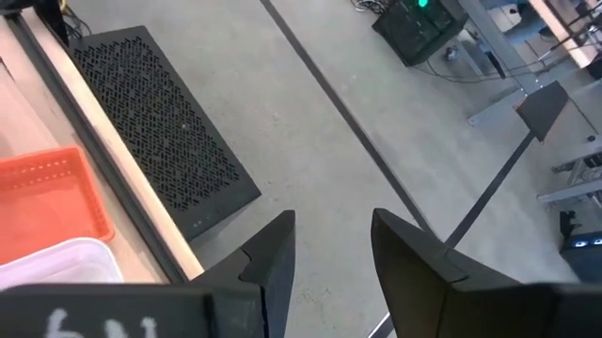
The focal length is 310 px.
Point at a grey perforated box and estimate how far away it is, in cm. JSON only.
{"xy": [160, 131], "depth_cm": 77.0}
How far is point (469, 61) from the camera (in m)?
2.782
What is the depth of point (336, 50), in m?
2.138
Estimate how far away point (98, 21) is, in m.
1.436
